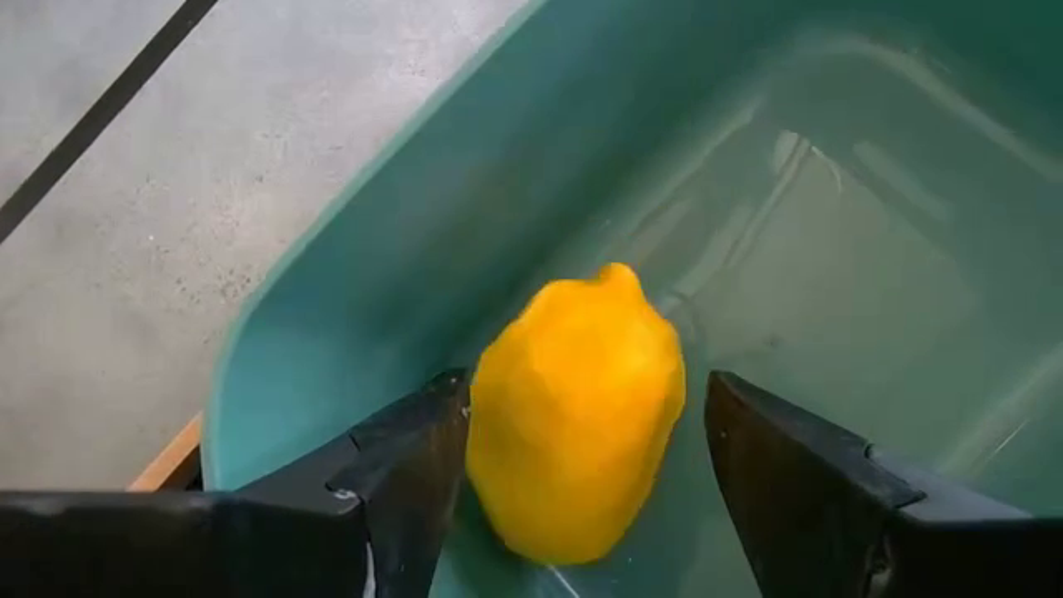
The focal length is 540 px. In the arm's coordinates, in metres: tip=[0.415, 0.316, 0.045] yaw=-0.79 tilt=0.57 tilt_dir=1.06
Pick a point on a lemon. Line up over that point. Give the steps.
Lemon: at (578, 414)
Going straight down, the gripper lands at: (586, 398)
Offset right in the picture ≈ -0.001 m
Offset up in the picture ≈ -0.004 m
Picture right, in the arm's axes = (cos(yaw), sin(yaw)) = (cos(-0.79), sin(-0.79)) = (0.704, -0.710)
Picture up, in the arm's axes = (-sin(yaw), cos(yaw)) = (0.710, 0.704)
Move = offset right × picture right + offset up × picture up = -0.001 × (0.704, -0.710) + (-0.004) × (0.710, 0.704) = (-0.004, -0.002) m
New position = tip + move = (0.415, 0.316) + (-0.004, -0.002) = (0.411, 0.314) m
Length of the move = √((-0.004)² + (-0.002)²) = 0.004 m
Already lined up (within 0.02 m)? 0.004 < 0.02, so yes
